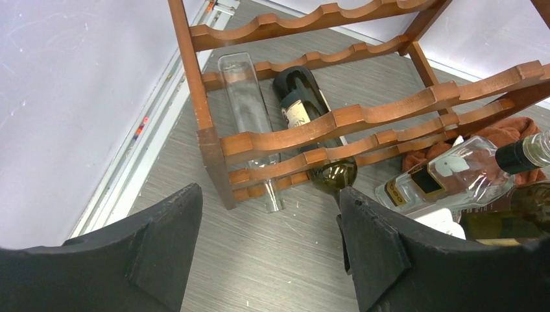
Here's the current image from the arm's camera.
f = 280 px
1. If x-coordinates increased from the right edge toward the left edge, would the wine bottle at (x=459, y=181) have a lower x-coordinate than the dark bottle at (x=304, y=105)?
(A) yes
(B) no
A
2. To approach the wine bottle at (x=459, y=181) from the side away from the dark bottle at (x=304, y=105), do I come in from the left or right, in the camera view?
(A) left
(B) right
B
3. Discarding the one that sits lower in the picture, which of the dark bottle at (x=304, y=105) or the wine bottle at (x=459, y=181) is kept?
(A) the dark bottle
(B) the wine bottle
A
